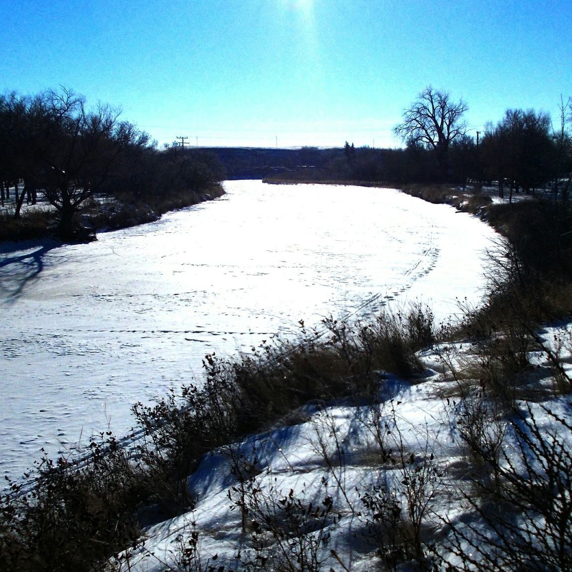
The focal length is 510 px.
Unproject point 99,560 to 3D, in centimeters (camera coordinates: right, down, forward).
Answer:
(-120, 177, 328)

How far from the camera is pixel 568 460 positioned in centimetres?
316

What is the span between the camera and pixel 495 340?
249 inches

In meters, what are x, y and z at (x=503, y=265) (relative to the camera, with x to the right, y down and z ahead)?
(5.00, -0.46, 11.54)

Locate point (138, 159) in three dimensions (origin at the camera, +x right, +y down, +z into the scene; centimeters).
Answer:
(-1307, -1123, 4498)

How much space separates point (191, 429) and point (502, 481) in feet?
10.9

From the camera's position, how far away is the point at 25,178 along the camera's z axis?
29692 mm

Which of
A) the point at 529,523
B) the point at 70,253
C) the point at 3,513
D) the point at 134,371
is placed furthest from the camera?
the point at 70,253

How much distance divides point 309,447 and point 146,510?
1.51 m

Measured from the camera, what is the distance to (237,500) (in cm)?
378

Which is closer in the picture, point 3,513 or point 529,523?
point 529,523

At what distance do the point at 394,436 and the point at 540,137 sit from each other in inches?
1322

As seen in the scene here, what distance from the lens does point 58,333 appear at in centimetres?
1161

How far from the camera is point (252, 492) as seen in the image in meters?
3.66

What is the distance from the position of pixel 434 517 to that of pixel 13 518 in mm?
3132

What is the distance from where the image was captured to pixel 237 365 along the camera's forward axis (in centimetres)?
713

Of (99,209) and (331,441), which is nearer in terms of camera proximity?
(331,441)

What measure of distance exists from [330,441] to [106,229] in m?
29.3

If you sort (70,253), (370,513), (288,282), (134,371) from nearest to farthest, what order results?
(370,513) < (134,371) < (288,282) < (70,253)

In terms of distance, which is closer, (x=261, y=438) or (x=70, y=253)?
(x=261, y=438)

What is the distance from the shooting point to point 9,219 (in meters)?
26.1

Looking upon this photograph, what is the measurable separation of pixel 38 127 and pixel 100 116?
3.94 metres

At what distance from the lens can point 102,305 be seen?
1397 centimetres
